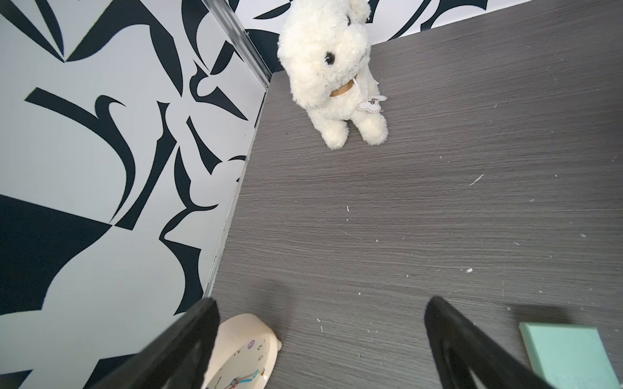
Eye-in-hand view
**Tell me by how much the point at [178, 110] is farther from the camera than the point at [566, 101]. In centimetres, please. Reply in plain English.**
The camera's distance to the point at [178, 110] is greater than its distance to the point at [566, 101] by 12.1 centimeters.

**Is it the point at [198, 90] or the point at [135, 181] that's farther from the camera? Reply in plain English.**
Of the two, the point at [198, 90] and the point at [135, 181], the farther is the point at [198, 90].

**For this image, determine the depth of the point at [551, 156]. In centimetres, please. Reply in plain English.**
The depth of the point at [551, 156] is 28.5 centimeters.

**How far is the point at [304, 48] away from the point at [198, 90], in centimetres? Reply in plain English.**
The vector from the point at [304, 48] to the point at [198, 90] has a length of 32.8 centimeters.

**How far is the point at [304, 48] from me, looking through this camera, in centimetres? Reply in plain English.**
The distance from the camera to the point at [304, 48] is 25.4 centimeters.

